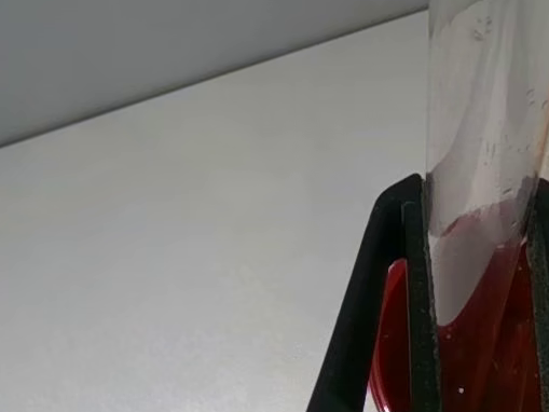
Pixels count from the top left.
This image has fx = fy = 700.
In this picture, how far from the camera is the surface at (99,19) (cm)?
roughly 32.1 cm

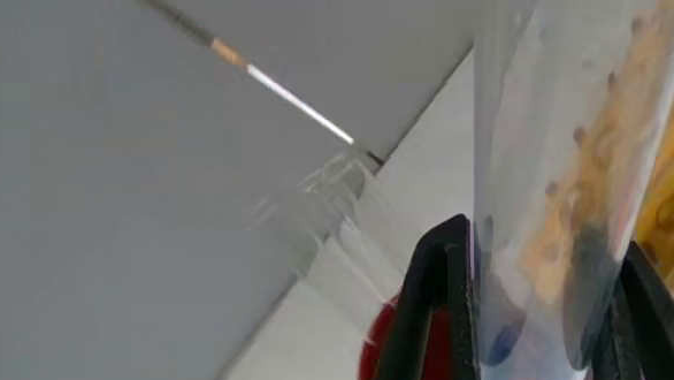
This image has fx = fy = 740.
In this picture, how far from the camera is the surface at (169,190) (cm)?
roughly 45.3 cm

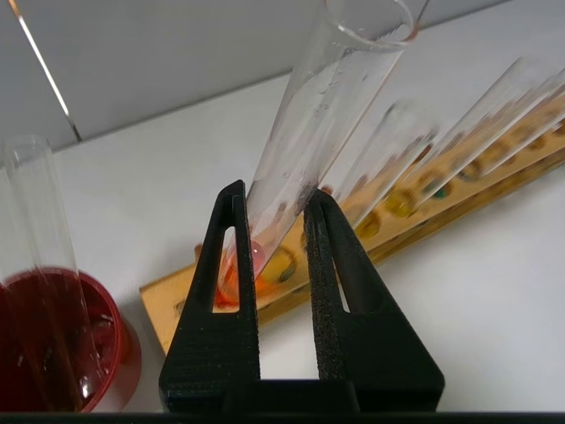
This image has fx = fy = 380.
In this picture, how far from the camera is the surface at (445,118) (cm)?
roughly 41.2 cm

